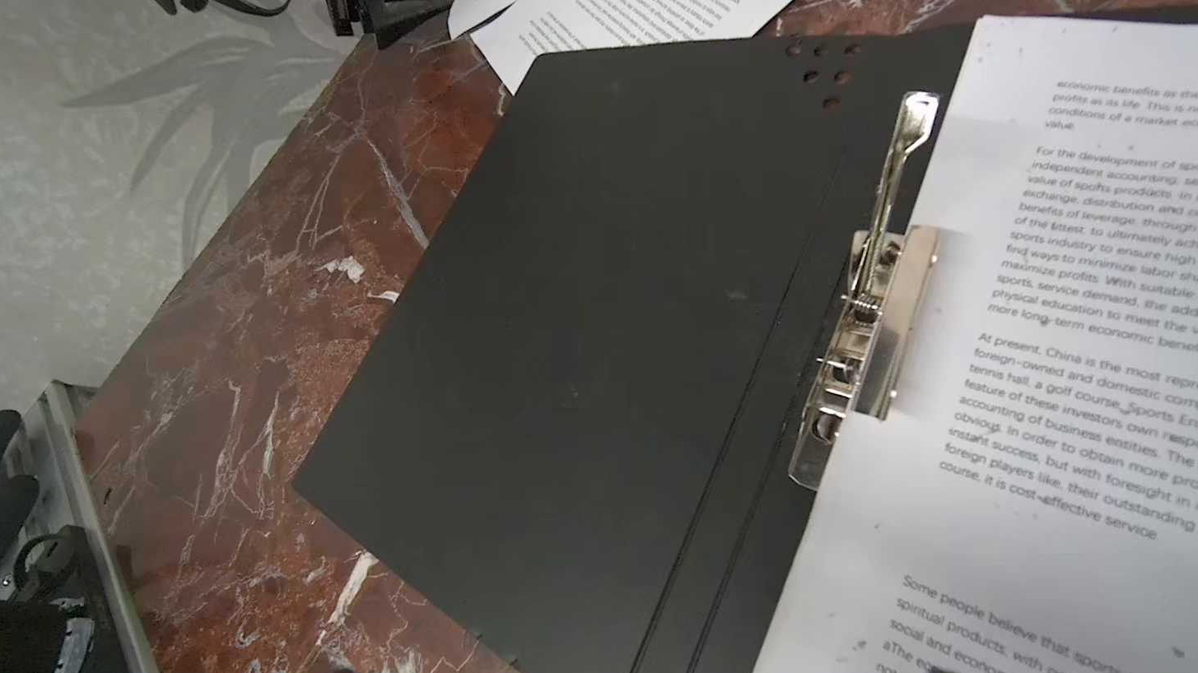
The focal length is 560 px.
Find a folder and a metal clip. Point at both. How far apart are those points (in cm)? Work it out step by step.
Folder: at (665, 294), depth ~ 25.8 cm
Metal clip: at (890, 260), depth ~ 20.8 cm
Offset in the image plane ~ 8.2 cm
Depth offset = 25.8 - 20.8 = 5.0 cm
Distance = sqrt(offset in the image plane**2 + depth offset**2) = sqrt(8.2**2 + 5.0**2) = 9.6 cm
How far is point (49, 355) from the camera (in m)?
0.524
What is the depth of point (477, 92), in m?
0.403
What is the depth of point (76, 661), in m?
0.320
